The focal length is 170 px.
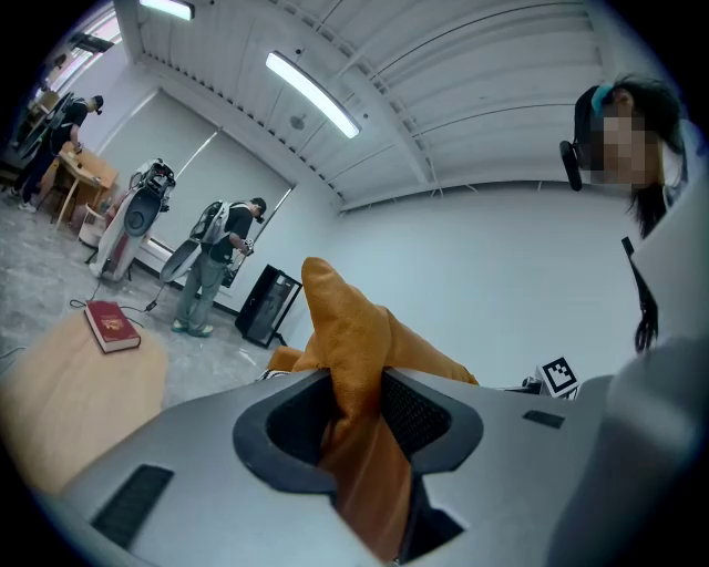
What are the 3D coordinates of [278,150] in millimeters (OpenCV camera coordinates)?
(-1222, -2152, 2125)

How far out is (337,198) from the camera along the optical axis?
2.959m

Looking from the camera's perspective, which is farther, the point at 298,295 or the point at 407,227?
the point at 298,295

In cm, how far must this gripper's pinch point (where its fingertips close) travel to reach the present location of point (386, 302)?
147.1

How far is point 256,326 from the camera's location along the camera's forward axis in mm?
1973

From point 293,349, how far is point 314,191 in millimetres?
2613

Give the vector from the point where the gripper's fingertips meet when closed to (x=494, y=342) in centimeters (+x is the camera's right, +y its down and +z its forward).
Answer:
(86.1, 31.4, 72.4)

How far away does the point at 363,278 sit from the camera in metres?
1.910

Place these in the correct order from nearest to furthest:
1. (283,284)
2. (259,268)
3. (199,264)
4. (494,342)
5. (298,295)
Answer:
(494,342) → (199,264) → (283,284) → (259,268) → (298,295)

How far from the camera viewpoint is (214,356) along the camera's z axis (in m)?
1.252

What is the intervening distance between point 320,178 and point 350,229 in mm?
1125

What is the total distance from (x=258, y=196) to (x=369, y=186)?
1.774 metres

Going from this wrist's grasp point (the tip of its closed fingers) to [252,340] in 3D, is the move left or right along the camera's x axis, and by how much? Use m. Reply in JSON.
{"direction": "left", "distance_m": 1.370}

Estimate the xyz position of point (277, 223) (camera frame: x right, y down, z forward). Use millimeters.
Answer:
(-1250, -985, 2480)

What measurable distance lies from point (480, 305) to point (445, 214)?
1.019 meters

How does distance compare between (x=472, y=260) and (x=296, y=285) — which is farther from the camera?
(x=296, y=285)

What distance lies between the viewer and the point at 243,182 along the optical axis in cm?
209.7

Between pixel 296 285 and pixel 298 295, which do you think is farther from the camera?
pixel 298 295

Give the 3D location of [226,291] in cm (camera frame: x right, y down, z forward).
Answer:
(-199.9, 12.3, 223.8)

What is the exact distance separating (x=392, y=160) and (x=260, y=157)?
2.059 metres

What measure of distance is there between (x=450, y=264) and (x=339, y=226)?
2.214m

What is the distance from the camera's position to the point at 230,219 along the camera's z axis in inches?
45.39

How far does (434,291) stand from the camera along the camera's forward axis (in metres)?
1.279

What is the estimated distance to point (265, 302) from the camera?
199.6 cm

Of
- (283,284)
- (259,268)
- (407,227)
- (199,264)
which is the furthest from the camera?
(259,268)

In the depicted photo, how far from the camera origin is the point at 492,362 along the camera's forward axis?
0.788m

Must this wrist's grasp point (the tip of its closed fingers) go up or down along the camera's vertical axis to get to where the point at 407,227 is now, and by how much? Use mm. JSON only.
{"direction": "up", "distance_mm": 700}
